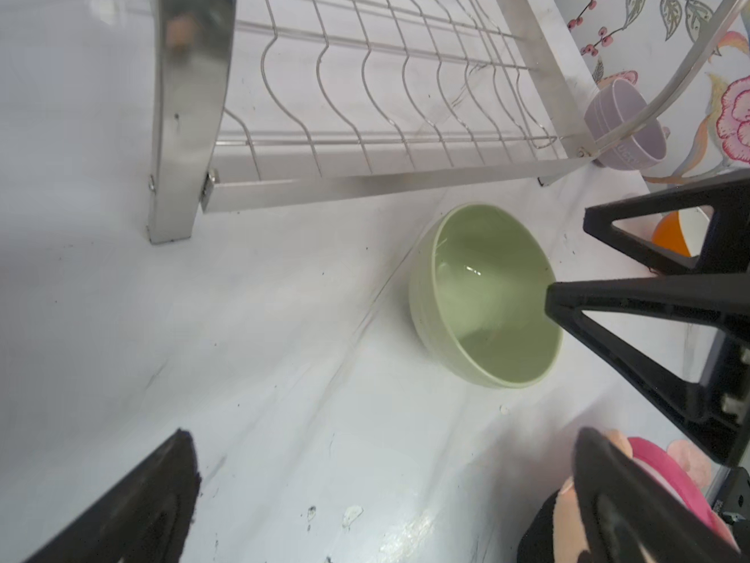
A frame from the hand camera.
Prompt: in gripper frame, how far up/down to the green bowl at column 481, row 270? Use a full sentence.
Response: The gripper's vertical error to the green bowl at column 481, row 270, expressed in its own frame, is 0.076 m down.

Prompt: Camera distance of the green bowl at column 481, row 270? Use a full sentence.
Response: The green bowl is at a depth of 0.310 m.

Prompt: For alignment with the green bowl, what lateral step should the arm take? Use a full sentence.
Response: For the fingers to line up with the green bowl, the hand should shift 0.079 m right.

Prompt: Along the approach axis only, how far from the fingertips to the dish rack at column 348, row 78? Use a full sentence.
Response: To be level with the dish rack, the gripper must still advance 0.285 m.

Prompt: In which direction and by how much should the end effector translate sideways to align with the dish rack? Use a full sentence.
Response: Measured left/right from the fingertips, the dish rack sits 0.028 m left.

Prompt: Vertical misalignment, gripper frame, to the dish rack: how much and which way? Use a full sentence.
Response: To bring the jaws onto the dish rack vertically in the wrist view, the gripper should travel 0.052 m up.

